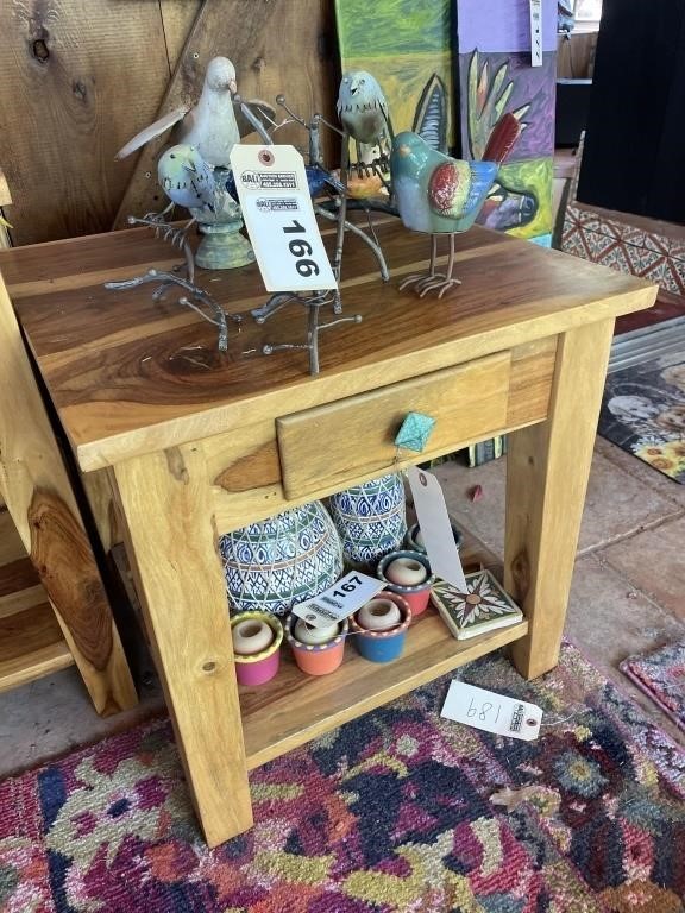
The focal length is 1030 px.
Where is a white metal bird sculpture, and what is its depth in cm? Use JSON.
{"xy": [205, 118], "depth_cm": 103.6}
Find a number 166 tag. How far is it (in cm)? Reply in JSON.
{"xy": [281, 218], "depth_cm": 88.1}
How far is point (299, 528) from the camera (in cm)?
120.2
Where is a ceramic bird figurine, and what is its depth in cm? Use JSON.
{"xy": [445, 193], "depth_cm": 97.0}
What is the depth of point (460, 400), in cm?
98.9
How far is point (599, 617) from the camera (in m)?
1.403
